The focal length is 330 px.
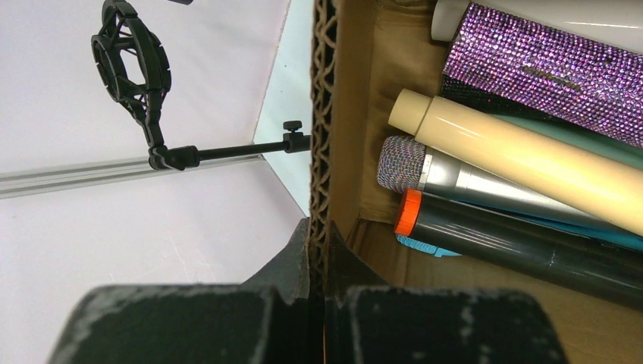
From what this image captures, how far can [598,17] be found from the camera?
0.526 feet

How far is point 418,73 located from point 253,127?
0.60 meters

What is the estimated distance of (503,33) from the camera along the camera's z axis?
0.528 ft

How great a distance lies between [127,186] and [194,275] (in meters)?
0.23

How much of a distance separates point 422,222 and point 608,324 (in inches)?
5.21

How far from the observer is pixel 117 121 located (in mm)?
569

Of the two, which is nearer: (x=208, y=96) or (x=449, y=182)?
(x=449, y=182)

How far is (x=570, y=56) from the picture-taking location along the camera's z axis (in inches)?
6.16

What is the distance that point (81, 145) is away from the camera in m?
0.56

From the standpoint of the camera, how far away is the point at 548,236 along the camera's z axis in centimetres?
20.5

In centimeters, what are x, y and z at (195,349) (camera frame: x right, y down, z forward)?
(-1.2, 1.6, 3.1)

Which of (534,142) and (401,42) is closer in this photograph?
(534,142)

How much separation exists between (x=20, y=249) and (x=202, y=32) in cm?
43.7

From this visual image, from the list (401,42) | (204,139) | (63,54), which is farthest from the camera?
(204,139)

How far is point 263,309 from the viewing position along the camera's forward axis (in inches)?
1.35

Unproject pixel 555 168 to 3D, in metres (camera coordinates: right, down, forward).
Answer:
(0.129, -0.008, 0.180)

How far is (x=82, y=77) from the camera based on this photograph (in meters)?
0.49
